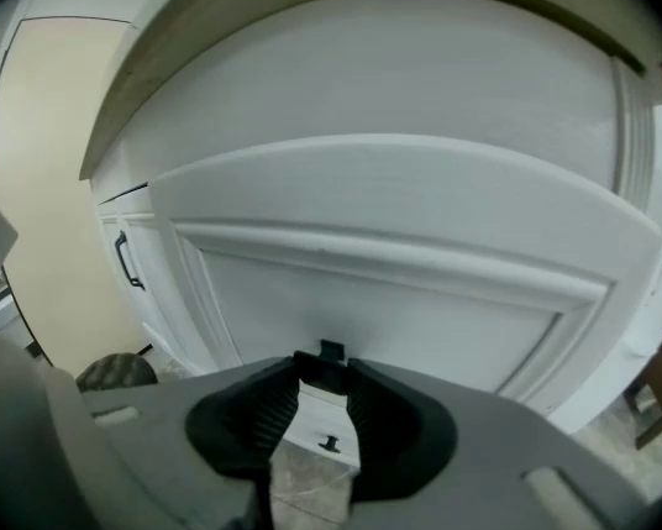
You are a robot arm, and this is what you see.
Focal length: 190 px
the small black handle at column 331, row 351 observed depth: 13.5 cm.
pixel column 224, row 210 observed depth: 11.0 cm.
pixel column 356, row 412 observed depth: 8.9 cm.
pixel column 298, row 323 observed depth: 13.0 cm.
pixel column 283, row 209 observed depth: 9.5 cm.
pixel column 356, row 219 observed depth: 8.5 cm.
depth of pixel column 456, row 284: 8.2 cm.
